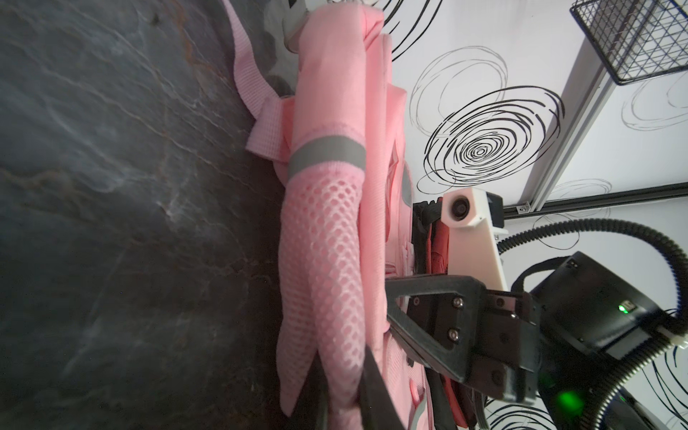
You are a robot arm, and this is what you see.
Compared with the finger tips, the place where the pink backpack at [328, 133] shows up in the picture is higher.
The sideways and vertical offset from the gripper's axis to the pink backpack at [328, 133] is 5mm left and 75mm up.
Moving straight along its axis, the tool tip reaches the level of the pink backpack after 24mm.
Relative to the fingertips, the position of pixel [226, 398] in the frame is lower.
